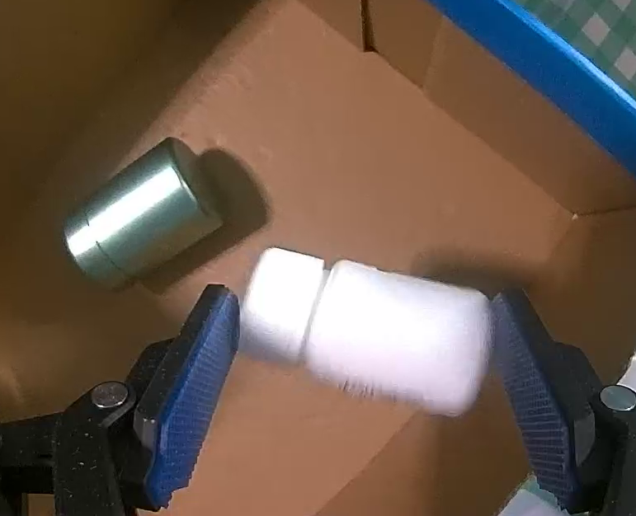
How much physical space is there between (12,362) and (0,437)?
214 millimetres

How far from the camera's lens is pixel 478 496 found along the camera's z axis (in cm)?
12.4

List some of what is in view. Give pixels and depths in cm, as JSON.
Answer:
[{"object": "white bottle", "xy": [375, 324], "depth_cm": 11.3}, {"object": "green metal tin", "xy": [140, 213], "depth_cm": 19.4}, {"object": "cardboard box", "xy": [301, 97], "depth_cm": 22.6}]

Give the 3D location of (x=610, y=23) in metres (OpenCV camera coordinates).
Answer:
(0.359, -0.278, 0.502)

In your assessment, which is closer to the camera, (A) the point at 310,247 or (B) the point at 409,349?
(B) the point at 409,349

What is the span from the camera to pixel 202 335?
100 millimetres

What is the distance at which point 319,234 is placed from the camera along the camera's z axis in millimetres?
226

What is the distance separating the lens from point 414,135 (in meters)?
0.220

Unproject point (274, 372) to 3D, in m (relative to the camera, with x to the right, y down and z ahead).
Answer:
(-0.020, 0.053, 0.231)

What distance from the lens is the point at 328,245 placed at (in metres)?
0.226

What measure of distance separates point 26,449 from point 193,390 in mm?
34

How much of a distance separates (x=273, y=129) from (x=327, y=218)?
0.158ft

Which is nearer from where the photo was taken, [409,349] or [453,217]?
[409,349]

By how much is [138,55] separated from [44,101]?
0.057 m

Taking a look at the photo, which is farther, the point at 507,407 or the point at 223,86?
the point at 223,86

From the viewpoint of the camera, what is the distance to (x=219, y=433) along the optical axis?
0.772ft

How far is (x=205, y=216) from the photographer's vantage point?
0.671ft

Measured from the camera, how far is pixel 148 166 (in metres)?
0.192
